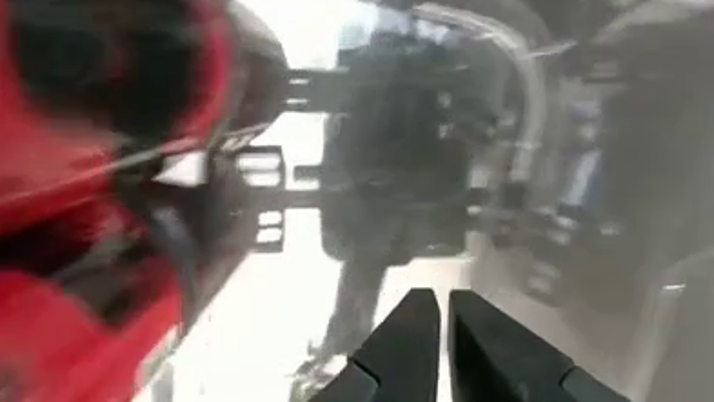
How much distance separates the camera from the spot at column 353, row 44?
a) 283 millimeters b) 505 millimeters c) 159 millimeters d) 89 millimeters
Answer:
c
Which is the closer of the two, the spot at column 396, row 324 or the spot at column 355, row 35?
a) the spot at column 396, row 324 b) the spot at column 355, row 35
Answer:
a
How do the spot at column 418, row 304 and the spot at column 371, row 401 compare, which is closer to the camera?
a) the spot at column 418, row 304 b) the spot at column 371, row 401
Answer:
b
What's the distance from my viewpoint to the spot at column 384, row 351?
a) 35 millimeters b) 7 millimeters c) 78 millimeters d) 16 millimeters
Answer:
c
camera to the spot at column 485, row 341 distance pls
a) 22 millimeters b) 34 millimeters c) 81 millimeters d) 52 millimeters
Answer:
c
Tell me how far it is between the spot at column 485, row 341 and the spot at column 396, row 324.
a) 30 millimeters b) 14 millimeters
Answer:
b
